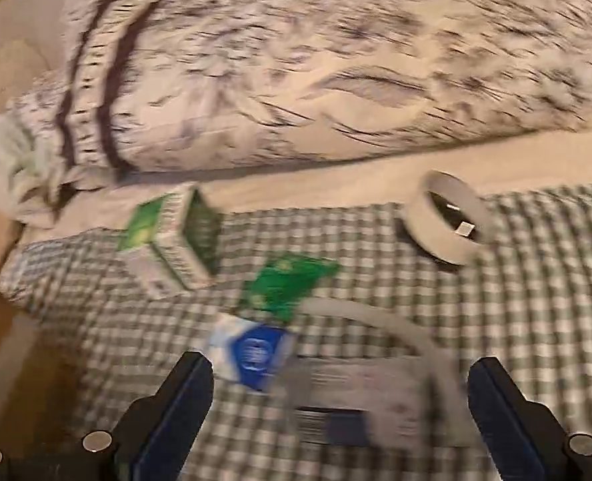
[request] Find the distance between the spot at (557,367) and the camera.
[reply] 9.3in
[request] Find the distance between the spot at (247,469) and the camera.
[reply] 10.3in
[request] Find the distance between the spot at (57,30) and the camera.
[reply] 50.4in
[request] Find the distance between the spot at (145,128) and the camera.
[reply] 18.8in
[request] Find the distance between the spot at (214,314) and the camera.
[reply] 15.3in
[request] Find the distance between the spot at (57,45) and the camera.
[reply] 52.6in
